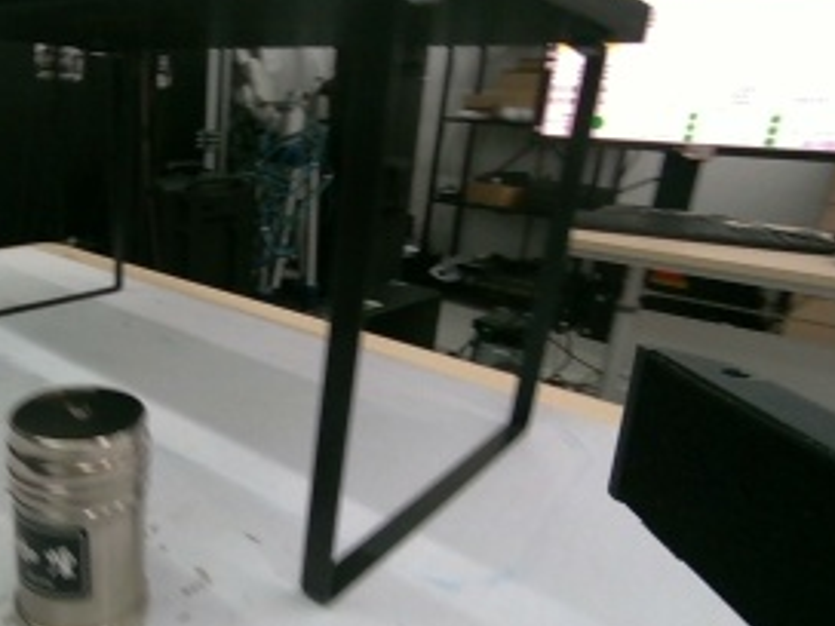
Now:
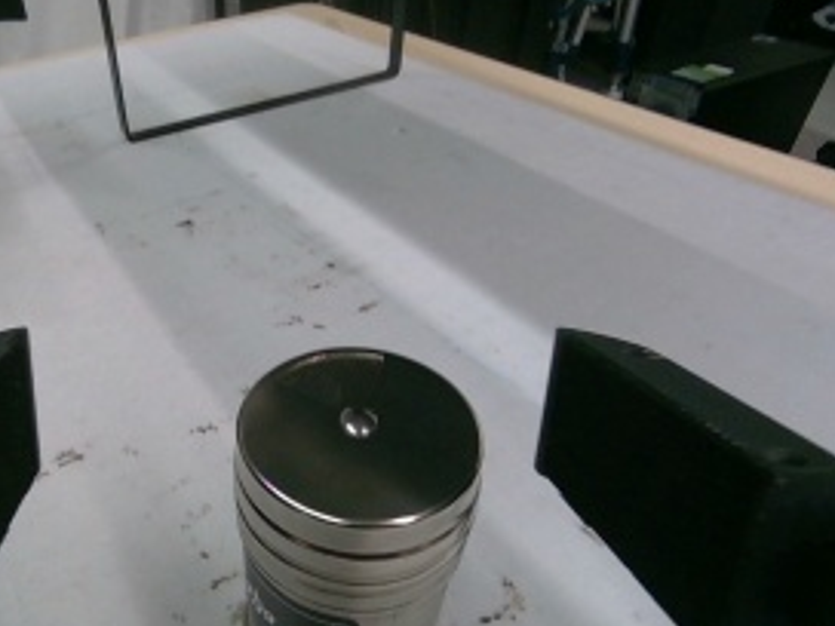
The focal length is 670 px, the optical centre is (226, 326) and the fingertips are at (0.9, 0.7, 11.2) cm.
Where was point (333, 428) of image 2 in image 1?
[66, 414]
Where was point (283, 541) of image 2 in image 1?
[39, 471]
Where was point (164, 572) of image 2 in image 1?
out of view
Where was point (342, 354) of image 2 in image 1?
[71, 389]
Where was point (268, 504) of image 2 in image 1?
[27, 449]
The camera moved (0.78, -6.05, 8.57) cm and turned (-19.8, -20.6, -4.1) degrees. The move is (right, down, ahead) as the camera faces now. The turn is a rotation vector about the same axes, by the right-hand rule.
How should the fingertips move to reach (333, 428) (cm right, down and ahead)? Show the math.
Match in image 1: (66, 414)
Lens distortion: small
Without the rotation = (66, 414) rotated by (19.8, 20.6, 4.1) degrees = (315, 175)
Shift in y = 175 − 428 = -253 px
Pixels from centre = 175 − 326 = -151 px
Depth = (focal length × move down − pixels from centre × move ahead) ÷ shift = (670 × (-6.05) − (-151) × 8.57) ÷ (-253) = (-4053.5 − (-1294.07)) ÷ (-253) = -2759.43 ÷ (-253) = 10.9 cm
Right of the camera = (x − centre x) × depth ÷ focal length = (333 − 226) × 10.9 ÷ 670 = 1.7 cm
Down from the camera = (y − centre y) × depth ÷ focal length = (428 − 326) × 10.9 ÷ 670 = 1.7 cm
Offset = (right, down, depth) − fingertips = (1.7, 1.7, 10.9) − (0.9, 0.7, 11.2) = (0.8, 1.0, -0.3) cm
If I closed now, would that point be between the fingertips? yes
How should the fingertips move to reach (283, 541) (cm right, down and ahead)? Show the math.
Match in image 1: (39, 471)
Lens distortion: small
Without the rotation = (39, 471) rotated by (19.8, 20.6, 4.1) degrees = (286, 229)
Shift in y = 229 − 541 = -312 px
Pixels from centre = 229 − 326 = -97 px
Depth = (focal length × move down − pixels from centre × move ahead) ÷ shift = (670 × (-6.05) − (-97) × 8.57) ÷ (-312) = (-4053.5 − (-831.29)) ÷ (-312) = -3222.21 ÷ (-312) = 10.3 cm
Right of the camera = (x − centre x) × depth ÷ focal length = (283 − 226) × 10.3 ÷ 670 = 0.9 cm
Down from the camera = (y − centre y) × depth ÷ focal length = (541 − 326) × 10.3 ÷ 670 = 3.3 cm
Offset = (right, down, depth) − fingertips = (0.9, 3.3, 10.3) − (0.9, 0.7, 11.2) = (0.0, 2.6, -0.9) cm
If I closed now, would that point be between the fingertips? no
